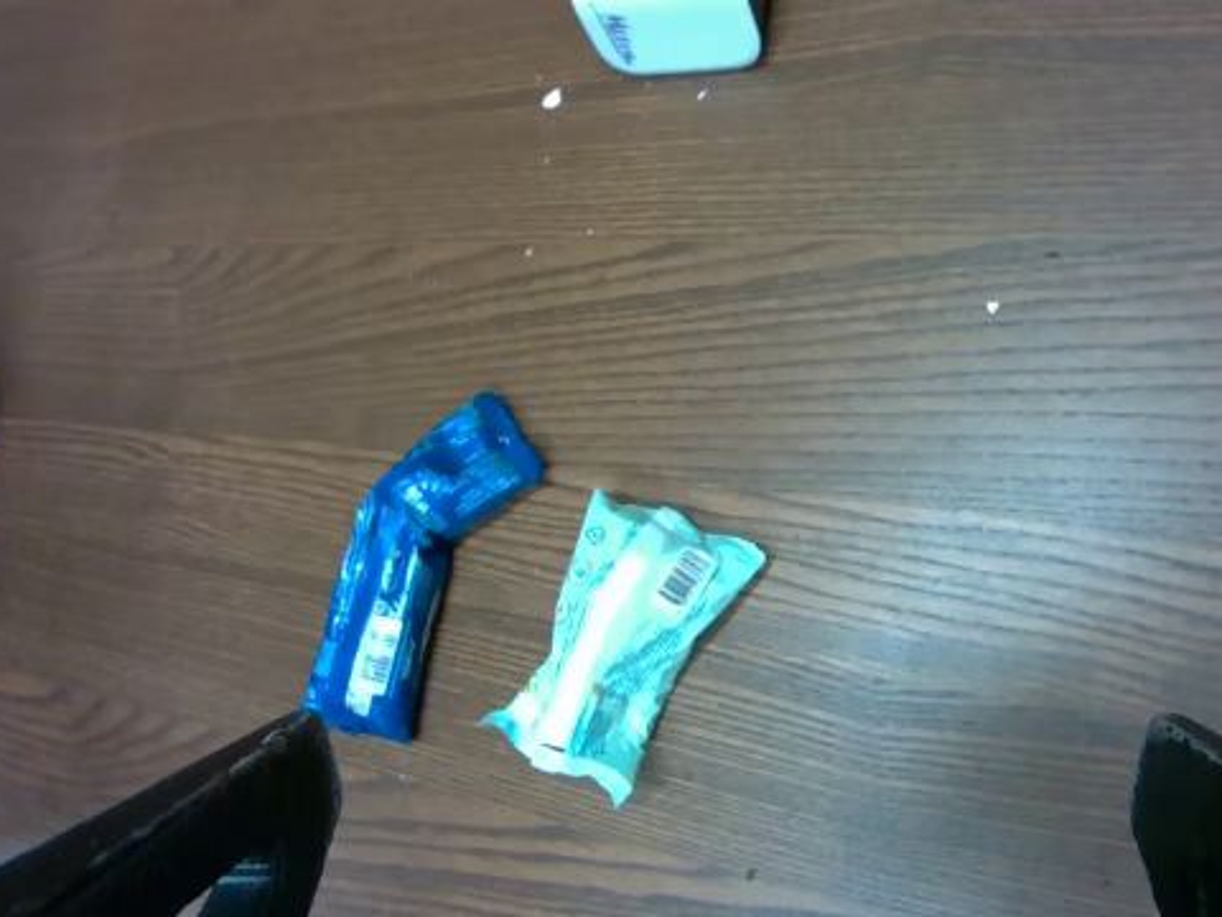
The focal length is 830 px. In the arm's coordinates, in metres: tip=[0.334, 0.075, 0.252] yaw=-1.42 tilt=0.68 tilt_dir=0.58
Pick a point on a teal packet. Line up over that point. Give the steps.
Teal packet: at (655, 576)
Where the gripper would land: (931, 649)
Error right in the picture ≈ -0.109 m
Error up in the picture ≈ 0.029 m
Picture right, in the arm's axes = (cos(yaw), sin(yaw)) = (cos(-1.42), sin(-1.42)) = (0.150, -0.989)
Picture up, in the arm's axes = (-sin(yaw), cos(yaw)) = (0.989, 0.150)
Move = error right × picture right + error up × picture up = -0.109 × (0.150, -0.989) + 0.029 × (0.989, 0.150) = (0.012, 0.112) m
Target = tip + move = (0.334, 0.075) + (0.012, 0.112) = (0.346, 0.187) m
Length of the move = √(0.012² + 0.112²) = 0.113 m
Already lined up (within 0.02 m)? 0.113 ≥ 0.02, so no
